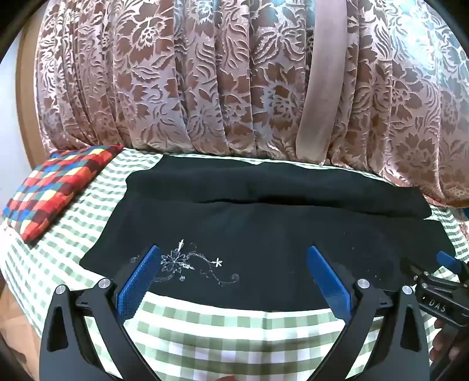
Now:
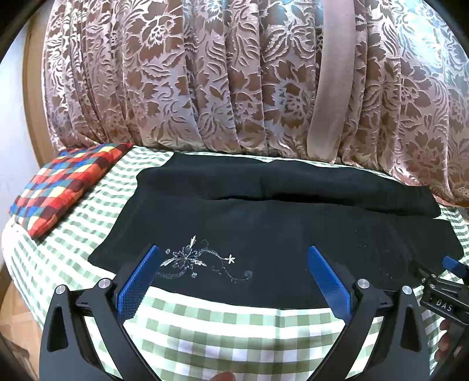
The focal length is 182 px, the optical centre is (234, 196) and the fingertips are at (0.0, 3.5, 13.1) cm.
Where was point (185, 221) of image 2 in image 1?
[174, 225]
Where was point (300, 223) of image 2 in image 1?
[288, 226]
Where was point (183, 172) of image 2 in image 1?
[172, 175]
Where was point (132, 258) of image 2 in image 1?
[123, 262]
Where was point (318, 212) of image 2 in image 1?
[305, 215]
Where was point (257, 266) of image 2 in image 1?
[243, 270]
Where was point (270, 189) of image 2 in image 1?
[258, 192]
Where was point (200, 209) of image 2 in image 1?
[188, 212]
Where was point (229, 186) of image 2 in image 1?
[217, 189]
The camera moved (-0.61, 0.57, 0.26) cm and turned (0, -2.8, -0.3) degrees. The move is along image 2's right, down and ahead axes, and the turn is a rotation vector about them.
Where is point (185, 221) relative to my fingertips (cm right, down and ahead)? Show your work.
In image 1: (174, 225)
Lens distortion: small
Without the rotation = (174, 225) rotated by (0, 2.8, 0.3) degrees = (184, 224)
Shift in y = 224 − 221 = 3 px, too small to triangulate
Depth ≈ 28.5 cm
Right of the camera ≈ -7.9 cm
Down from the camera ≈ 4.1 cm
From the fingertips = (right, down, depth) − fingertips = (-7.9, 4.1, 28.5) − (0.0, 3.5, 13.1) = (-7.9, 0.6, 15.4) cm
Is that point where the fingertips would close? no
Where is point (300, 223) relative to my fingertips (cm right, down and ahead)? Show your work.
In image 1: (288, 226)
Lens distortion: small
Without the rotation = (288, 226) rotated by (0, 2.8, 0.3) degrees = (298, 227)
Shift in y = 227 − 223 = 4 px, too small to triangulate
Depth ≈ 27.6 cm
Right of the camera ≈ 10.7 cm
Down from the camera ≈ 4.4 cm
From the fingertips = (right, down, depth) − fingertips = (10.7, 4.4, 27.6) − (0.0, 3.5, 13.1) = (10.7, 0.9, 14.5) cm
Is that point where the fingertips would close? no
